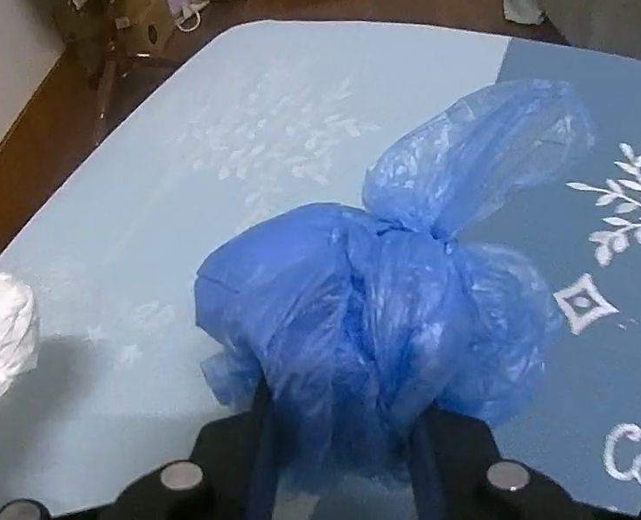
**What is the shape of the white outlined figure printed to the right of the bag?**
A four-pointed star or diamond

**Give me the range from the camera to the knotted blue plastic bag at <377, 312>. (in cm) No need to be exact. Reply in plain English.**
The distance between the camera and the knotted blue plastic bag at <377, 312> comes out to 11 cm.

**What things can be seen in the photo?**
A tied plastic bag, a crumpled white item, a table surface, gripper jaws and a wooden floor

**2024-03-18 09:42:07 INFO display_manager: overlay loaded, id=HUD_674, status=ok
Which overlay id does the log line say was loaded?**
HUD_674

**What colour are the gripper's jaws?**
Black

